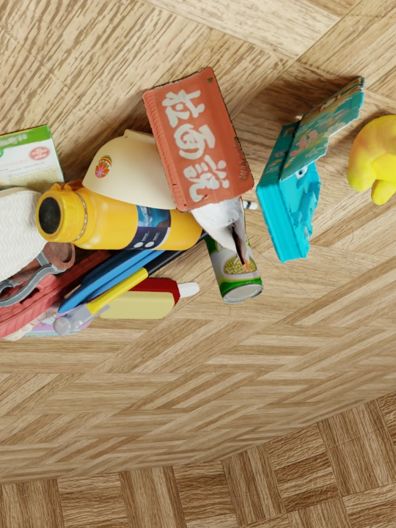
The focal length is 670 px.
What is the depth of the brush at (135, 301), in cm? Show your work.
Opposite edges: (100, 316), (177, 282)
Real size across the line of sight: about 15.0 cm
Apparent size = sqrt((177 - 100)^2 + (316 - 282)^2) = 84 px
Distance from the camera = focal length * real size / apparent size = 670 * 15.0 / 84 = 119.6 cm
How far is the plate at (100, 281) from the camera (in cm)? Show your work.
Opposite edges: (58, 312), (153, 250)
Real size across the line of sight: about 17.4 cm
Apparent size = sqrt((153 - 58)^2 + (312 - 250)^2) = 113 px
Distance from the camera = focal length * real size / apparent size = 670 * 17.4 / 113 = 103.2 cm
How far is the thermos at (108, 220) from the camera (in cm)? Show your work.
Opposite edges: (37, 205), (200, 238)
Real size across the line of sight: about 21.2 cm
Apparent size = sqrt((200 - 37)^2 + (238 - 205)^2) = 166 px
Distance from the camera = focal length * real size / apparent size = 670 * 21.2 / 166 = 85.6 cm
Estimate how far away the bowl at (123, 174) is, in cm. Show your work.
Opposite edges: (81, 181), (168, 181)
Real size across the line of sight: about 10.2 cm
Apparent size = 168 - 81 = 87 px
Distance from the camera = focal length * real size / apparent size = 670 * 10.2 / 87 = 78.6 cm
